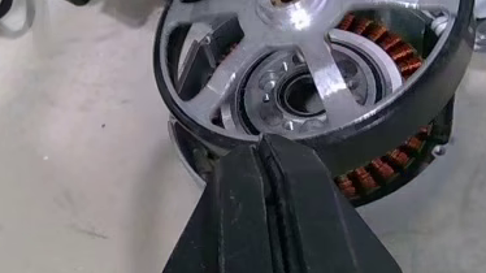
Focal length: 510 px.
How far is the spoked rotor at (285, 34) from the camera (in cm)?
13.0
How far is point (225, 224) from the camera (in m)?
0.068
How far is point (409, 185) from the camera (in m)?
0.161
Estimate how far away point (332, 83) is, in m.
0.120
